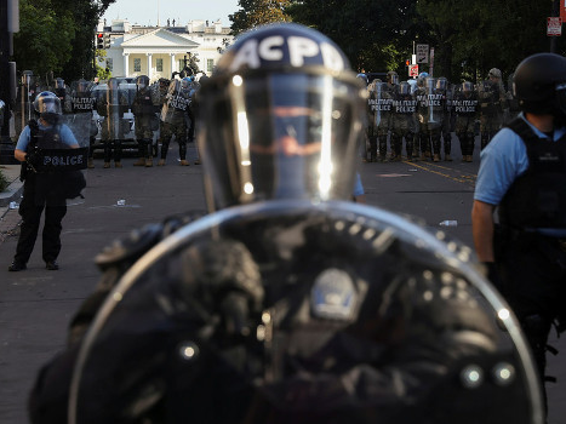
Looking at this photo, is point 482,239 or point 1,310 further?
point 1,310

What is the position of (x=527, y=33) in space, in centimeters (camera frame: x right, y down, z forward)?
(855, -624, 4251)

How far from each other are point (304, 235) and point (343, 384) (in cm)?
28

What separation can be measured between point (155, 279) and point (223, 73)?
718mm

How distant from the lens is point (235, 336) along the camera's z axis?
2.18m

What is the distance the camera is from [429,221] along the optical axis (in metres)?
15.8

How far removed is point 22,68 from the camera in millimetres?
52001

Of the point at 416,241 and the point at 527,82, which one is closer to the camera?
the point at 416,241

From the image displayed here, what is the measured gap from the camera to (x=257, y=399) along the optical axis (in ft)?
7.09

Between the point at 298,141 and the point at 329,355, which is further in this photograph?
the point at 298,141

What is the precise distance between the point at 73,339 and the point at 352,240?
0.68 metres

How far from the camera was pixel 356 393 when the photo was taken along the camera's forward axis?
2.13 metres

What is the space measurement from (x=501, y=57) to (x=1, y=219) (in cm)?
3018

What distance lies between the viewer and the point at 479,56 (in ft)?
155

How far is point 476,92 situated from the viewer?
28.0 metres

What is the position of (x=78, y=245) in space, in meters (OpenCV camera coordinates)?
(-2.36, 0.38, 13.96)

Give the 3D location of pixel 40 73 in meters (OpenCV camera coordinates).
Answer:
(-10.50, -6.01, 52.57)

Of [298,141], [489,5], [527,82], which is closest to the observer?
[298,141]

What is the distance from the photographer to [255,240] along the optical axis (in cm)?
222

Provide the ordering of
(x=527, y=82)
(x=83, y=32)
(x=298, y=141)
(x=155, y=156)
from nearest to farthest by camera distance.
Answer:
1. (x=298, y=141)
2. (x=527, y=82)
3. (x=155, y=156)
4. (x=83, y=32)

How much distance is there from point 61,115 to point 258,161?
10529 millimetres

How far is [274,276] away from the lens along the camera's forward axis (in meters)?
2.21

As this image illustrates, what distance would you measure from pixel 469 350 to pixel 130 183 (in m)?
20.3
